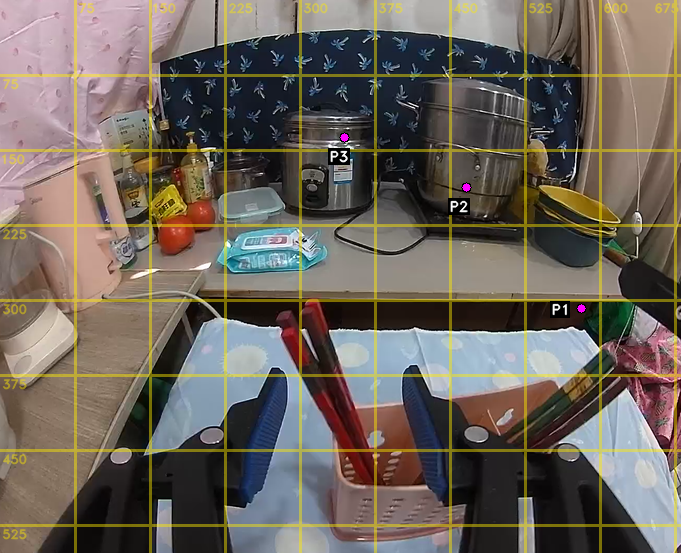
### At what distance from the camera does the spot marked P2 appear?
about 66.4 cm

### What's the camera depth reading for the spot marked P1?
about 69.8 cm

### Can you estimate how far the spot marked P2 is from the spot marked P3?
about 30.4 cm

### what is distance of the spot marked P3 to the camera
about 71.1 cm

